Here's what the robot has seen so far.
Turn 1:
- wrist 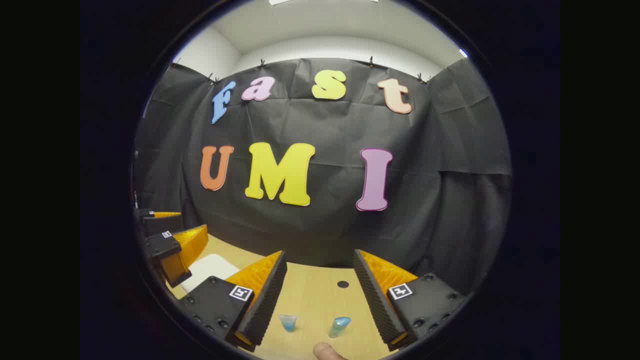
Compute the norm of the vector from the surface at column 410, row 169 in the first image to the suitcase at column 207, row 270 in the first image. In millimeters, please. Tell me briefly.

Approximately 1119 mm.

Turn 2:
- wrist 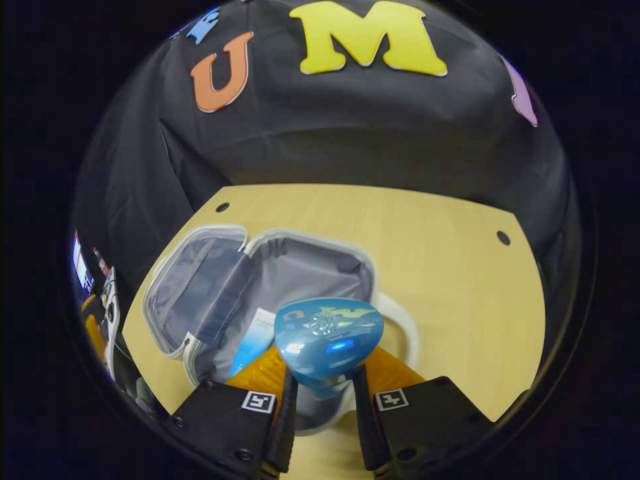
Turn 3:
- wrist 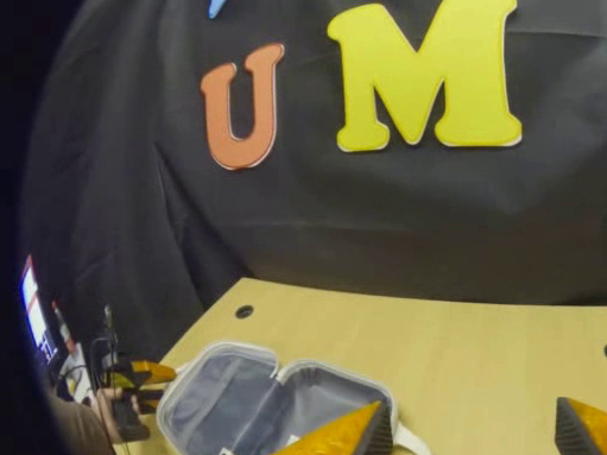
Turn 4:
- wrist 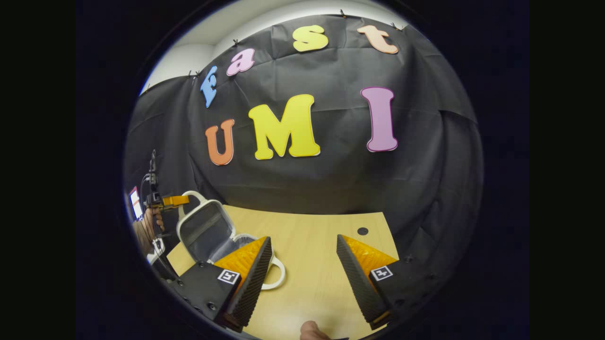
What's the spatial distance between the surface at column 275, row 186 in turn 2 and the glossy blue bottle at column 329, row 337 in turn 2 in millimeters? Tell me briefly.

679 mm

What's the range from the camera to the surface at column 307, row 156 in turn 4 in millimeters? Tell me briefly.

It's roughly 700 mm from the lens.

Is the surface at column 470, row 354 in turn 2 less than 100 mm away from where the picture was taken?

no

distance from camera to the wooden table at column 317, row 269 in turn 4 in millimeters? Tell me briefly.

It's roughly 497 mm from the lens.

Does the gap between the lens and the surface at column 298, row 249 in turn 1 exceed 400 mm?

yes

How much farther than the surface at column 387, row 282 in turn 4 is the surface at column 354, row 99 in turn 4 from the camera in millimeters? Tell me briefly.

By about 468 mm.

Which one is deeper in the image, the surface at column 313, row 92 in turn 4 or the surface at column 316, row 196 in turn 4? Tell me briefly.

I think the surface at column 316, row 196 in turn 4.

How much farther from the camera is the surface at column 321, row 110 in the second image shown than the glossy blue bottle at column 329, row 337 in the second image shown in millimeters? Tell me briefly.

Looks like 414 mm.

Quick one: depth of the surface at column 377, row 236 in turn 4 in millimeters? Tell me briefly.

The depth is 604 mm.

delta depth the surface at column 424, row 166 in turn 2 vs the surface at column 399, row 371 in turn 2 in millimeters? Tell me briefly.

My estimate is 453 mm.

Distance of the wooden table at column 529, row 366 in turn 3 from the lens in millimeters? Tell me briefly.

526 mm or so.

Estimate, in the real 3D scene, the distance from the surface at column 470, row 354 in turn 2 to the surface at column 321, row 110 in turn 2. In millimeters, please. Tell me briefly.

Around 688 mm.

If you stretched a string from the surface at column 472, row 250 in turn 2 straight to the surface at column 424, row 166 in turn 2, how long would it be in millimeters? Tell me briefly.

Close to 308 mm.

